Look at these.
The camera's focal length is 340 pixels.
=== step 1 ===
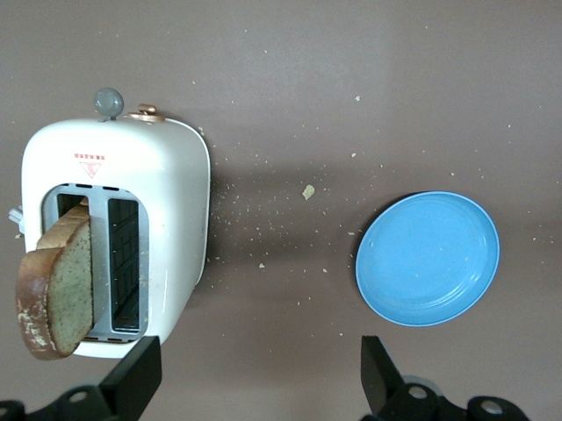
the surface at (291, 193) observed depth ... 45.0 cm
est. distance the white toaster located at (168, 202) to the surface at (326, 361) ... 37.5 cm
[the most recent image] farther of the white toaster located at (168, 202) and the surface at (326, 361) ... the surface at (326, 361)
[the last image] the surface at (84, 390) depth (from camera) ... 10.7 cm
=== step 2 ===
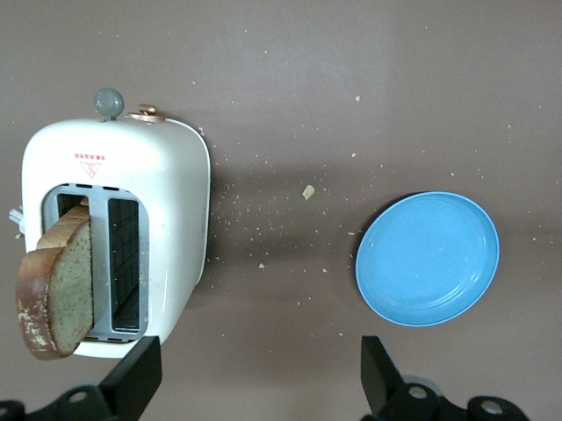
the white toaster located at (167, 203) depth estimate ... 28.7 cm
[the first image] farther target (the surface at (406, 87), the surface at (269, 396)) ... the surface at (269, 396)
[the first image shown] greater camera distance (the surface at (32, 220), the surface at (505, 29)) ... the surface at (505, 29)
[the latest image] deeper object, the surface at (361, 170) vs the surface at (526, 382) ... the surface at (526, 382)
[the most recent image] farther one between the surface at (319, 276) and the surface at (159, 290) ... the surface at (319, 276)
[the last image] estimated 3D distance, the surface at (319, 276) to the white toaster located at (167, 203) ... 26.7 cm
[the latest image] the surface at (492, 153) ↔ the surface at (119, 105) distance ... 44.5 cm
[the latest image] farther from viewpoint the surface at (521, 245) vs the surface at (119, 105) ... the surface at (521, 245)
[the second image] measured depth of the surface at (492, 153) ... 44.7 cm
